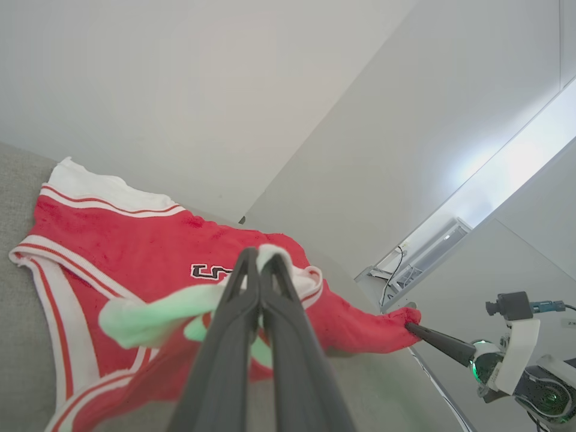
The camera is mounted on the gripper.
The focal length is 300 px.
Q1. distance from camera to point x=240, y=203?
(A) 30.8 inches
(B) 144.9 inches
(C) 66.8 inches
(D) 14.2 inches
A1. (A)

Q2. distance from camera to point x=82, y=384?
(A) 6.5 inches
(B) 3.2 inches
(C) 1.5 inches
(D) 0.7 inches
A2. (A)

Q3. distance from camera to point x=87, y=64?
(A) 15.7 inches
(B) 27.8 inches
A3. (A)

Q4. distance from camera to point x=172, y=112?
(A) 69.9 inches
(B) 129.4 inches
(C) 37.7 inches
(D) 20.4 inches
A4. (D)

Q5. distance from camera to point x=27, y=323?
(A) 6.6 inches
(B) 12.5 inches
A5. (A)

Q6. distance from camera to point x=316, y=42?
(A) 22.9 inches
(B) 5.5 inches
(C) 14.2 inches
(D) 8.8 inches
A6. (A)

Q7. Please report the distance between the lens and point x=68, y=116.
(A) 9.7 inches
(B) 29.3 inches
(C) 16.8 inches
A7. (C)

